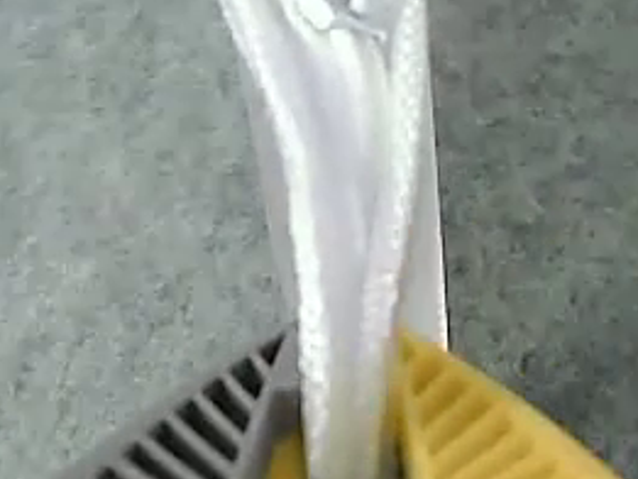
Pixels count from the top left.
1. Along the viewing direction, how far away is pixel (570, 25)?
It's about 34.9 centimeters away.
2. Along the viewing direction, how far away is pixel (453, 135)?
It's about 35.3 centimeters away.
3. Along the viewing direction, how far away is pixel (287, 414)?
It's about 12.0 centimeters away.
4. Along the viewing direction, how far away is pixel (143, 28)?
It's about 41.3 centimeters away.
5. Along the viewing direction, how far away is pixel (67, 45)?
It's about 42.4 centimeters away.
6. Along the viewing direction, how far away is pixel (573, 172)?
It's about 33.4 centimeters away.
